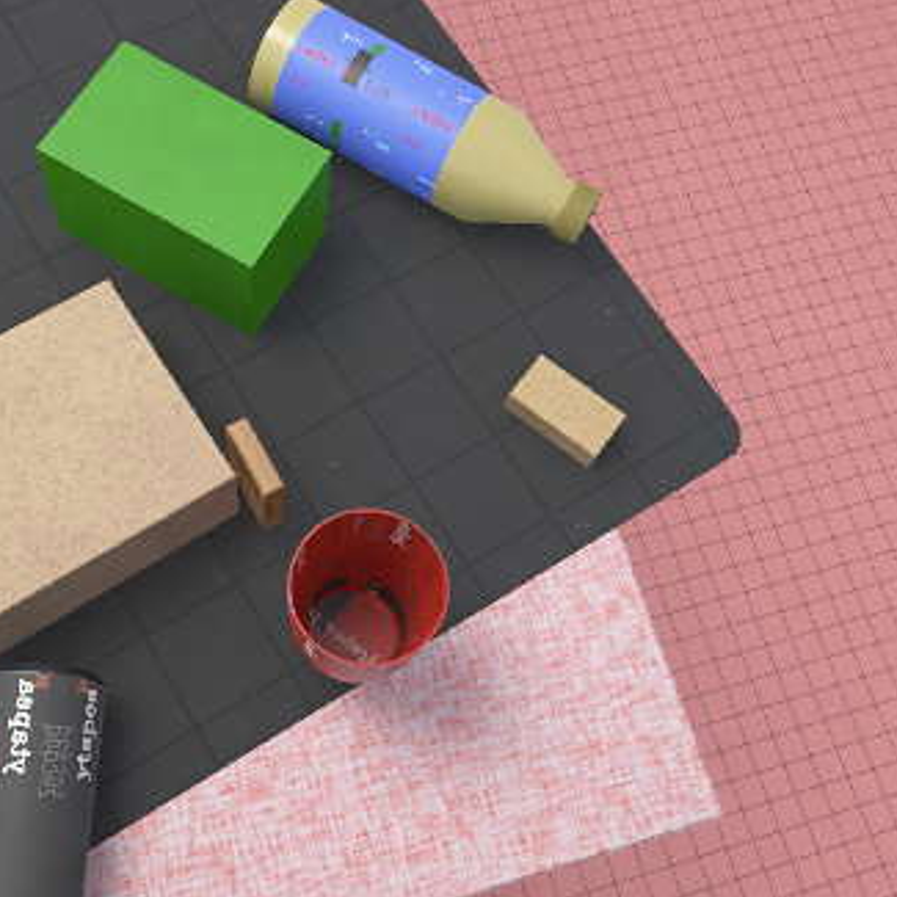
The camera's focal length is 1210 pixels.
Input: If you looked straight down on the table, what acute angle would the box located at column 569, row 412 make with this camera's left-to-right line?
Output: 36°
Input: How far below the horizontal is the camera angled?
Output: 68°
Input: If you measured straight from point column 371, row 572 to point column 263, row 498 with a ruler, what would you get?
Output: 0.060 metres
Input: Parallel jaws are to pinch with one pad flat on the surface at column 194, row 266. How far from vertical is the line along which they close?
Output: 90°
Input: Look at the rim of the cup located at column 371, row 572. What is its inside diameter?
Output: 0.061 metres
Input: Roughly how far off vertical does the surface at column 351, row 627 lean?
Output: 90°
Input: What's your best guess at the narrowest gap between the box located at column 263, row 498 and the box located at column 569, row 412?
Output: 0.126 metres
